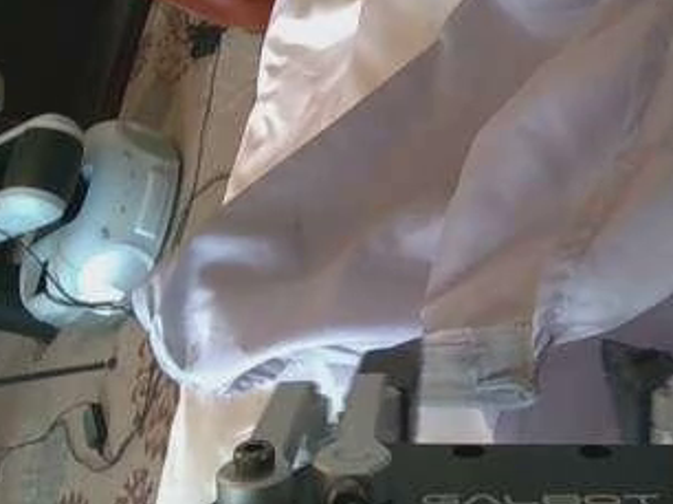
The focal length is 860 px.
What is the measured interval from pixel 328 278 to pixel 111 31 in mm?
3291

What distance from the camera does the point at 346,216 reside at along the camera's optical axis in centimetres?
36.6

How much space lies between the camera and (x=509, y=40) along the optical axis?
359 millimetres

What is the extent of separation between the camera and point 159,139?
255.0cm

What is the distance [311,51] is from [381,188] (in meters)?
0.204

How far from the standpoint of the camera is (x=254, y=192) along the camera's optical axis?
384mm

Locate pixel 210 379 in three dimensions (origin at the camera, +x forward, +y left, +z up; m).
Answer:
(0.368, 0.050, -0.051)

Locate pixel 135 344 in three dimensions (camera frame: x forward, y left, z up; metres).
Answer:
(2.368, 0.510, -0.233)

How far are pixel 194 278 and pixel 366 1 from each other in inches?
8.08

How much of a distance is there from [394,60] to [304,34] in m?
0.130

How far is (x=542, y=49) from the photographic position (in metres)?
0.342

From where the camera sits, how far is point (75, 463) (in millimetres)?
2447

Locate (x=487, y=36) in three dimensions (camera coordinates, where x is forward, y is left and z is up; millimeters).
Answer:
(371, -67, 96)

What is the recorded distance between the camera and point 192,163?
2467 millimetres

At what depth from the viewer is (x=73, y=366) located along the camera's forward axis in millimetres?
2678

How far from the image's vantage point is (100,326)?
8.603 ft

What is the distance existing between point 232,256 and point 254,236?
1.2cm
